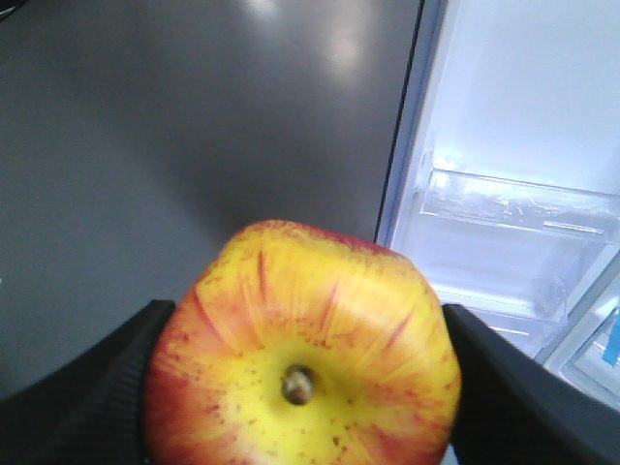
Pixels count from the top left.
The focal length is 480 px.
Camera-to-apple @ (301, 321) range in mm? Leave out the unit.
94
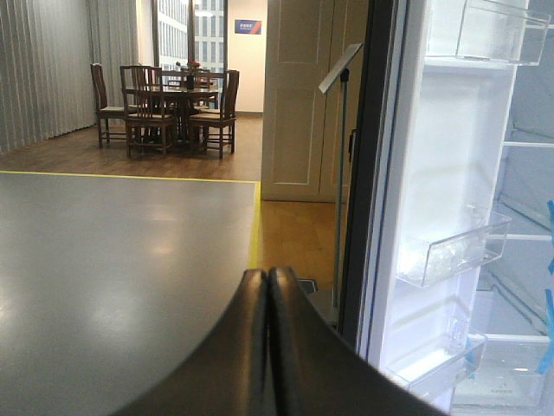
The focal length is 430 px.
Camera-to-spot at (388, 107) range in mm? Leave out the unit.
699
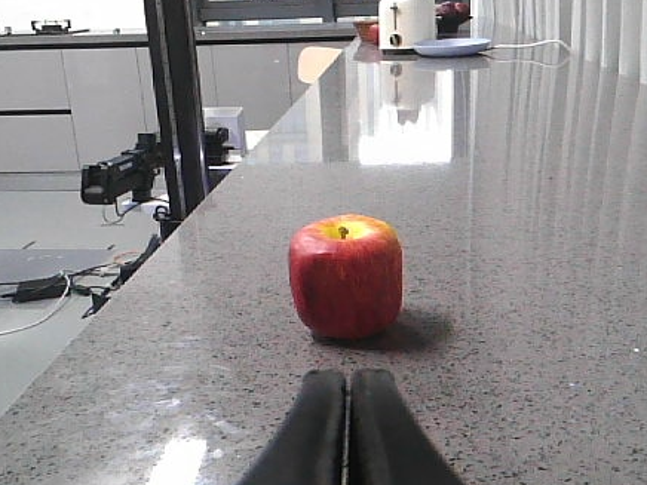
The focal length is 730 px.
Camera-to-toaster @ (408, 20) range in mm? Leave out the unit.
2154
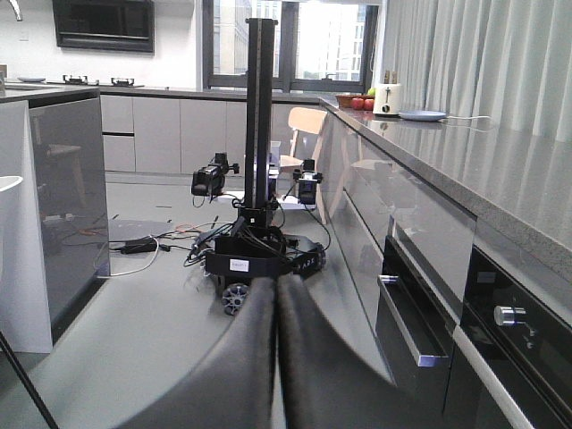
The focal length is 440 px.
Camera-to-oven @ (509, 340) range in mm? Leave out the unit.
720
